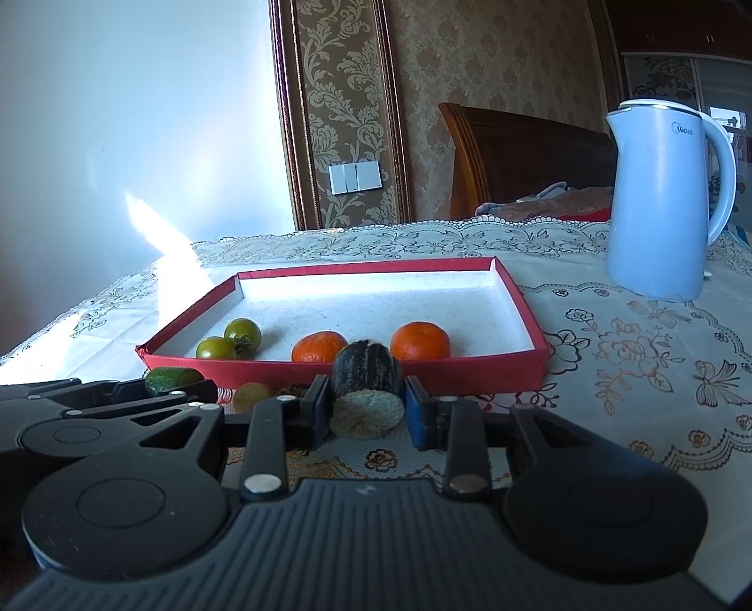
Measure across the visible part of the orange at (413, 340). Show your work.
Actual size ≈ 4.0 cm
Edges: (391, 340), (449, 340)
Apparent size = 449 - 391 = 58 px
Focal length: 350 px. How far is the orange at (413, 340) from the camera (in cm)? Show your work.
Depth = focal length * actual size / apparent size = 350 * 4.0 / 58 = 24.1 cm
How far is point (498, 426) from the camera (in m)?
0.08
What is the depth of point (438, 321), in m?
0.32
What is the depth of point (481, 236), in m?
0.59
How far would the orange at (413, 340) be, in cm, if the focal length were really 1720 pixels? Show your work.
Depth = focal length * actual size / apparent size = 1720 * 4.0 / 58 = 118.6 cm
